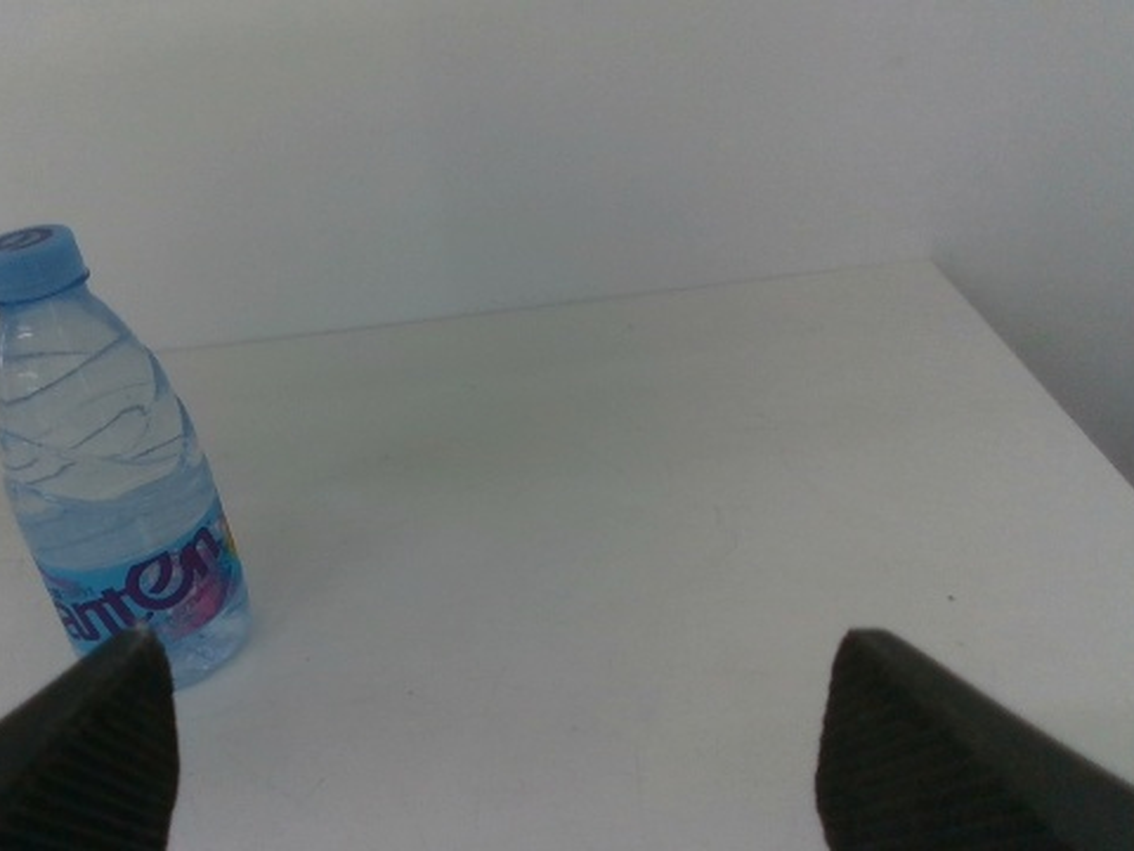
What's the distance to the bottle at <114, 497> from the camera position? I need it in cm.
Maybe 34.3 cm.

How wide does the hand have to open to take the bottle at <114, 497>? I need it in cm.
About 6.2 cm across.

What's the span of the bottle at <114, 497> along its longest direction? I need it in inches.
It measures roughly 6.5 in.

